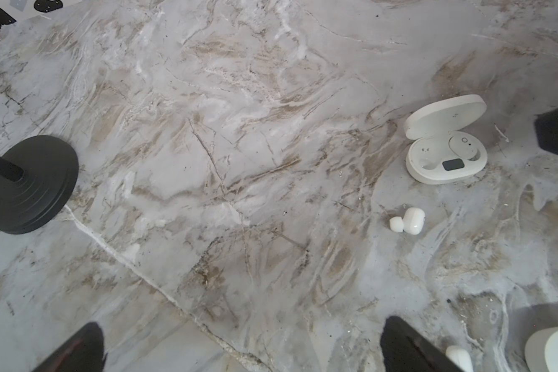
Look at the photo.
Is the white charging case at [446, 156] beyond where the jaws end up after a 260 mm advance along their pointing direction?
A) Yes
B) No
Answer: B
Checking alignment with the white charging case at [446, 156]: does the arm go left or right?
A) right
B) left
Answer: A
